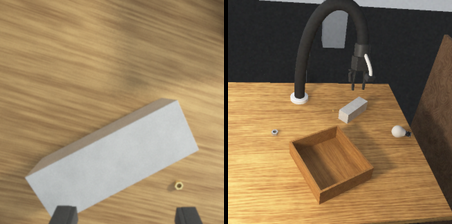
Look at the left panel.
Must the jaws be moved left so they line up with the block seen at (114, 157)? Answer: Yes
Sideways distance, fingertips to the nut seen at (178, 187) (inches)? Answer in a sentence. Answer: The left/right gap between the gripper fingers and the nut seen at (178, 187) measures 2.5 in to the right.
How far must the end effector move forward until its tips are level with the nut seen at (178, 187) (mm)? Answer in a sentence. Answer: In the pointing direction, the distance still to close between the jaws and the nut seen at (178, 187) is 133 mm.
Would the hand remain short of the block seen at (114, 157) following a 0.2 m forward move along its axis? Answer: No
